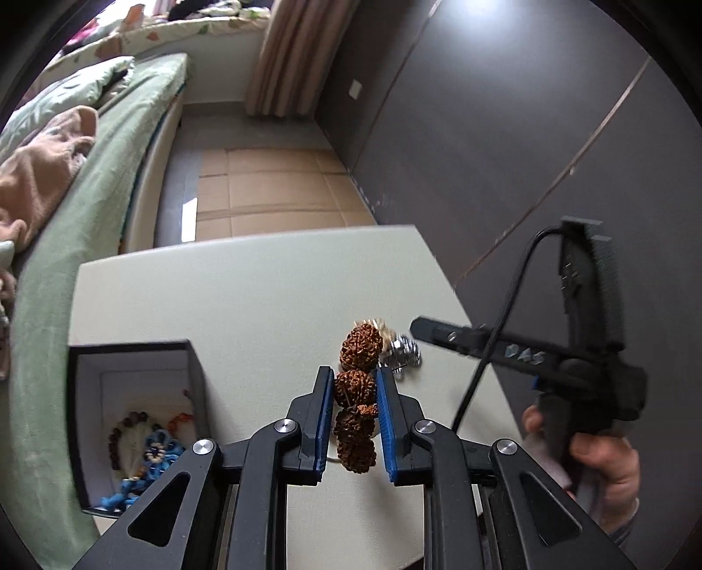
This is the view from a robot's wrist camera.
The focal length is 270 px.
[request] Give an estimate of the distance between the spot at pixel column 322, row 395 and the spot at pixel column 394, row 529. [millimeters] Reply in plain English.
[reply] The distance of the spot at pixel column 322, row 395 from the spot at pixel column 394, row 529 is about 176 millimeters.
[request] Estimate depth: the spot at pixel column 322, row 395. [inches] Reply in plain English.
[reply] The range from the camera to the spot at pixel column 322, row 395 is 3.8 inches.
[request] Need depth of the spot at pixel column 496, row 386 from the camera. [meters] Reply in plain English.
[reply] The spot at pixel column 496, row 386 sits 0.271 meters from the camera.
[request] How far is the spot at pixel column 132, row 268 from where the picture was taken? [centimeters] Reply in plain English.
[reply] The spot at pixel column 132, row 268 sits 20.1 centimeters from the camera.
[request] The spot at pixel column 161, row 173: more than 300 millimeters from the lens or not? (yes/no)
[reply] yes
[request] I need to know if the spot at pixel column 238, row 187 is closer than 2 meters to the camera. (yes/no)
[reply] yes
